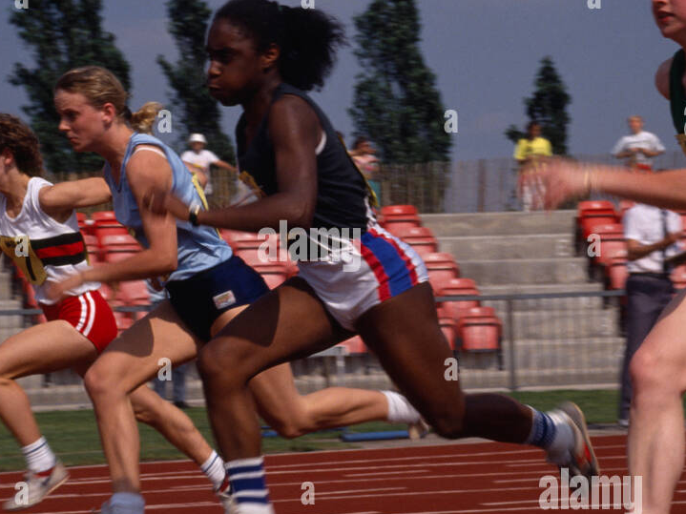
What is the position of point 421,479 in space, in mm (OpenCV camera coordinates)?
(518, 1471, 10023)

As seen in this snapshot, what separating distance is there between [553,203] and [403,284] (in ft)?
4.59

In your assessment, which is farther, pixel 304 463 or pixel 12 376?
pixel 304 463

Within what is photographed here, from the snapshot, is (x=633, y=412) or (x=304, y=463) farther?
(x=304, y=463)

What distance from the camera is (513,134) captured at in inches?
2104

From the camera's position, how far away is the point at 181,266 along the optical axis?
6662 mm

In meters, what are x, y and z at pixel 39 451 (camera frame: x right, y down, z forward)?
(-1.52, 0.98, 7.56)

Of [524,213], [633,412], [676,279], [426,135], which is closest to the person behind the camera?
[633,412]

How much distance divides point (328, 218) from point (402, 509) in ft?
10.3

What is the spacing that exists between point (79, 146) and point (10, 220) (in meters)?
0.89

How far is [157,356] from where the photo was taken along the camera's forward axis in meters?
6.68

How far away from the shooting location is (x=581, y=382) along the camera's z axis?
16896mm

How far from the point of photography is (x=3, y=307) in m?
18.2

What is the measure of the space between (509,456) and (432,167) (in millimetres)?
19790

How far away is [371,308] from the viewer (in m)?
5.67

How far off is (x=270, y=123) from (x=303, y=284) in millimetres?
662

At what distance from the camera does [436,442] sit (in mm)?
12833

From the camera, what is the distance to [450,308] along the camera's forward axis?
16412 mm

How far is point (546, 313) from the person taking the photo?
16607 mm

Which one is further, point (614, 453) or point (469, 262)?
point (469, 262)

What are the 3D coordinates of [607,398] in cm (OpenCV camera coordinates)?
(280, 150, 1610)

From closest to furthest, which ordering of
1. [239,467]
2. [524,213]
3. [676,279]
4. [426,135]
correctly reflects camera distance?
[239,467], [676,279], [524,213], [426,135]

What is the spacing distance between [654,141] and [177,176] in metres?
15.4
